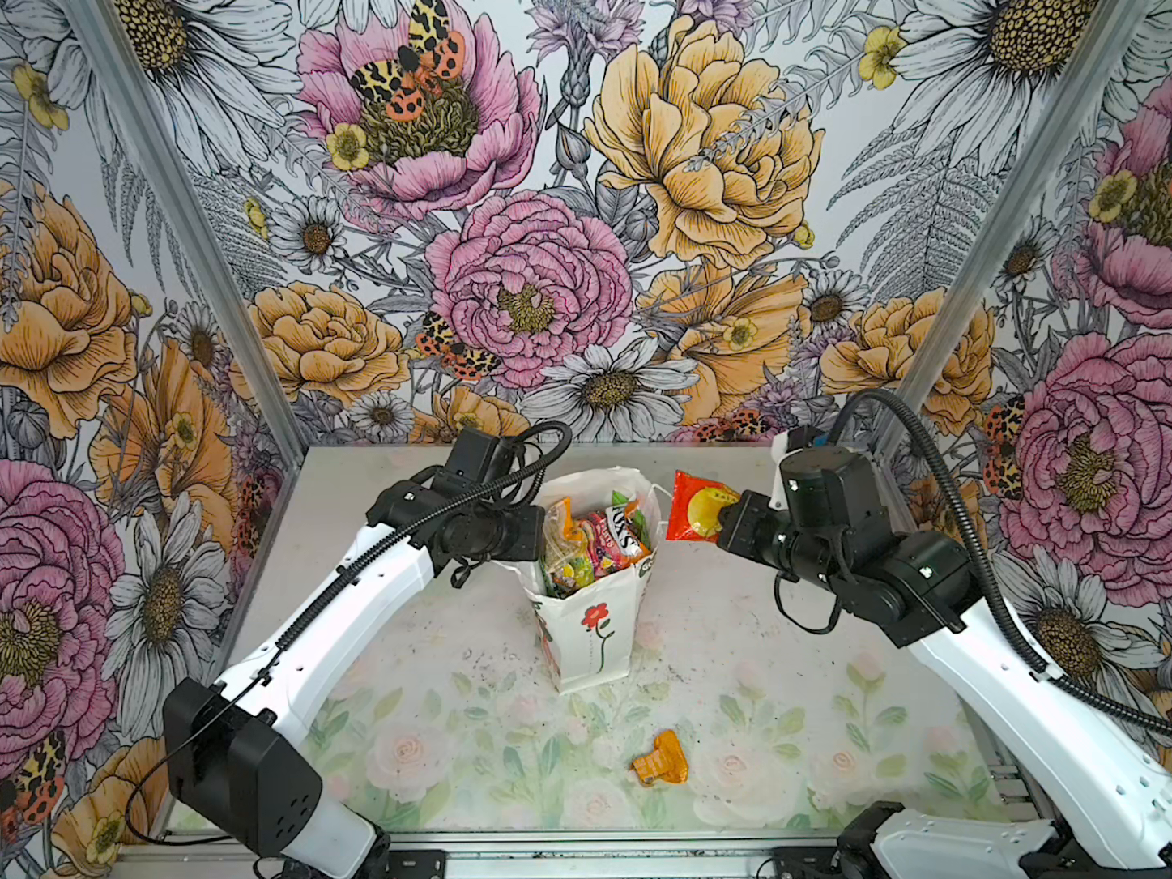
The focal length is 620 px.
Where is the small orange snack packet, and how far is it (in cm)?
(666, 763), 83.8 cm
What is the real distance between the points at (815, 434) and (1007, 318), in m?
0.574
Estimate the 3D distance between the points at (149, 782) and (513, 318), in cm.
82.9
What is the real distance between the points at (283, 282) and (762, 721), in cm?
100.0
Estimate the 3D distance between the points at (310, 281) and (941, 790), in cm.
119.3
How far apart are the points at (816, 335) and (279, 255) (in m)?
0.902
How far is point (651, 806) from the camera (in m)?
0.816
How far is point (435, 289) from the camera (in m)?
1.005
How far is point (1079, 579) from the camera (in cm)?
81.7
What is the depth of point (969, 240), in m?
0.957
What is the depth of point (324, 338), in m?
1.068
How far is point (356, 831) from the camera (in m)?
0.623
